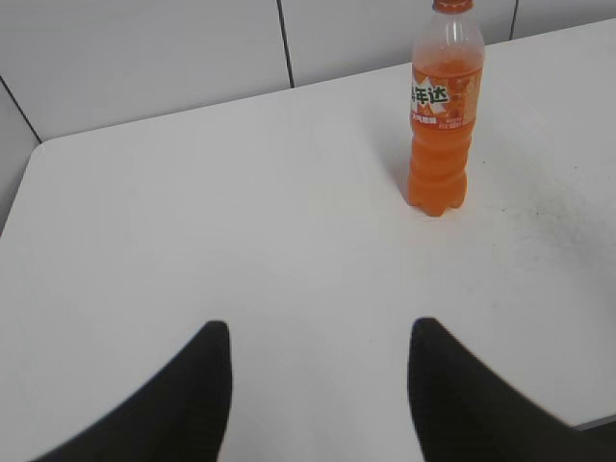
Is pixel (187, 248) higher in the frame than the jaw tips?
Yes.
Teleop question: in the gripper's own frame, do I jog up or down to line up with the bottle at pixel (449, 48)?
The gripper should go up.
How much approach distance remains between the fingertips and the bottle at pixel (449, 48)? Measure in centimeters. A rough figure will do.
32 centimeters in the pointing direction.
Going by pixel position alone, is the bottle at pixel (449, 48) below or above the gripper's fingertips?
In the picture, the bottle at pixel (449, 48) is above the gripper's fingertips.
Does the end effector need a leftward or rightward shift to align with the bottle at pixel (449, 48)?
Confirmed: right.
